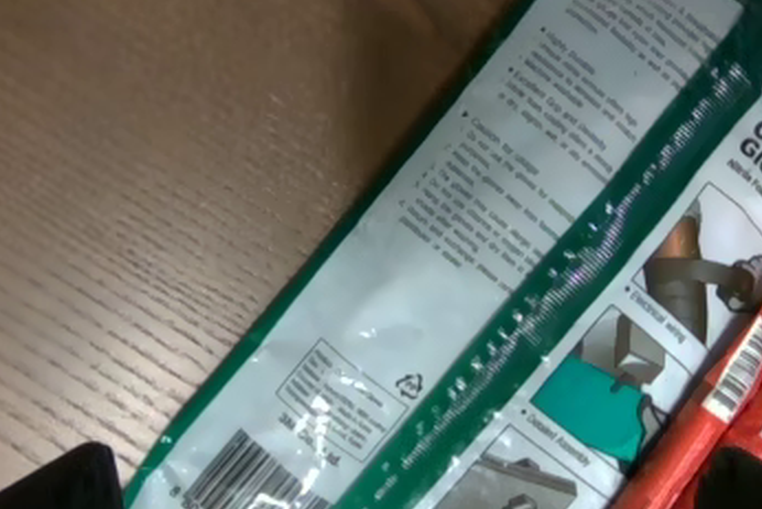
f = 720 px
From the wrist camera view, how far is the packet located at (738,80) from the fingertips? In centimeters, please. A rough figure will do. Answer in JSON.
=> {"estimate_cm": 18}
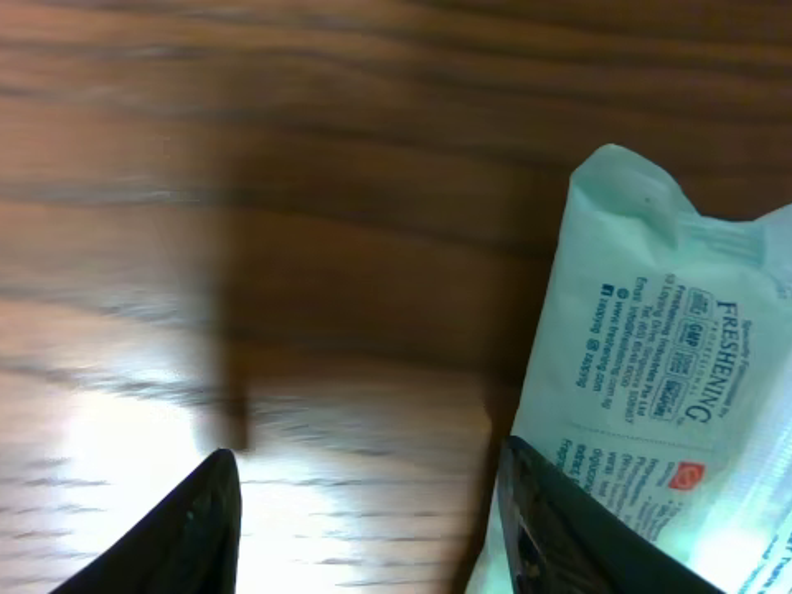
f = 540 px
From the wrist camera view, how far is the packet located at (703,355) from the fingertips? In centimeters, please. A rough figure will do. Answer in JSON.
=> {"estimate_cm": 7}
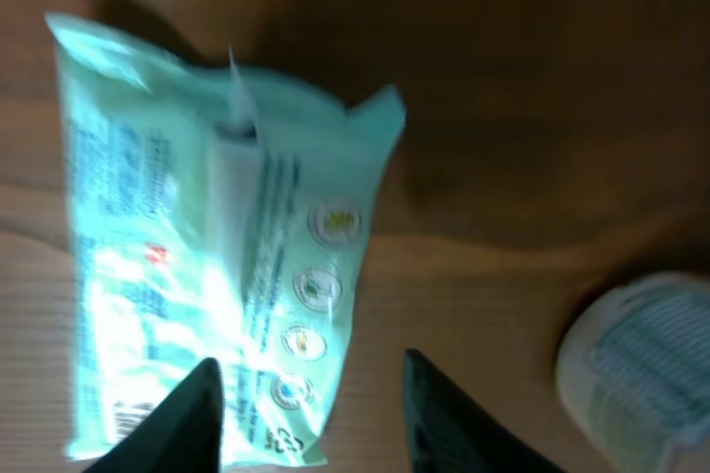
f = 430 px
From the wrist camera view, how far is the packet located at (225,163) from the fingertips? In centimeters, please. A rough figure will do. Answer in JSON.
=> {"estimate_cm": 6}
